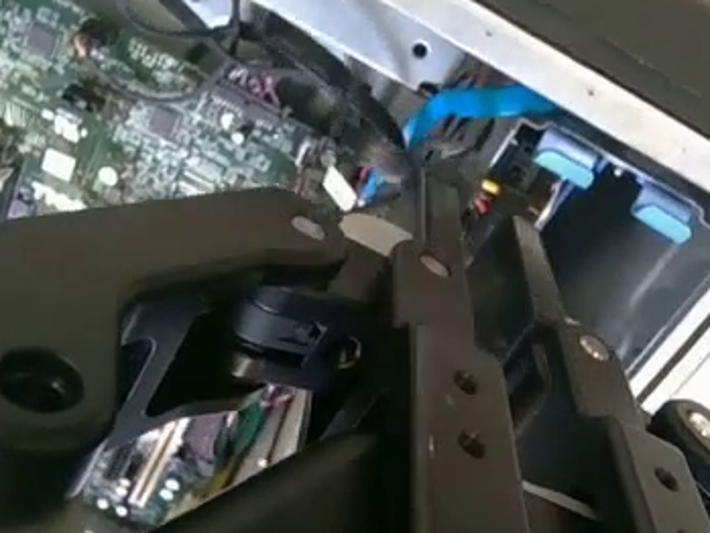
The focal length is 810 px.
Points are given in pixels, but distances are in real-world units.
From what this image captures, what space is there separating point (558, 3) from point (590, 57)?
1.5 cm

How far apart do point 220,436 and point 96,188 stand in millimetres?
129

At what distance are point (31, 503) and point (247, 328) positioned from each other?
0.042m

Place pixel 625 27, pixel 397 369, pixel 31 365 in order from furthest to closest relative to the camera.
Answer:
pixel 625 27 → pixel 397 369 → pixel 31 365

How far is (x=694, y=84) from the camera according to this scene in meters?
0.181

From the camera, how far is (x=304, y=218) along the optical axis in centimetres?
11.9

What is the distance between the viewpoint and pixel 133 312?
0.297 feet

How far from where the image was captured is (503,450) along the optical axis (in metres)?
0.088

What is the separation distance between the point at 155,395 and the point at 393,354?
0.101 ft

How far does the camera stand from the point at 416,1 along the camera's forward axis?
0.182m

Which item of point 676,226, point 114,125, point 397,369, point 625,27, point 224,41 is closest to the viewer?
point 397,369

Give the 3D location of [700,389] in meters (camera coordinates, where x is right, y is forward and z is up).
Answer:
(0.187, 0.420, -0.067)

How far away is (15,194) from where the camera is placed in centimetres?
39.5

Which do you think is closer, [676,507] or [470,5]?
[676,507]

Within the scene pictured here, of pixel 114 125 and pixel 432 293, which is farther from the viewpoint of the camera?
pixel 114 125

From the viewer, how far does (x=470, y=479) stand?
0.081m

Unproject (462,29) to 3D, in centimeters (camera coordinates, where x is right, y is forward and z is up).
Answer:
(2.5, 18.3, 5.5)

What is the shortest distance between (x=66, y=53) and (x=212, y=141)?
71 millimetres

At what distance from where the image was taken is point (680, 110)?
0.608ft

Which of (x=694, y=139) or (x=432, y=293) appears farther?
(x=694, y=139)

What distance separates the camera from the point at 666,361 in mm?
223

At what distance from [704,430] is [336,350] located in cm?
5.7

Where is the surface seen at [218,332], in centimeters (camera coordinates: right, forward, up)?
(-1.8, 11.0, -0.9)
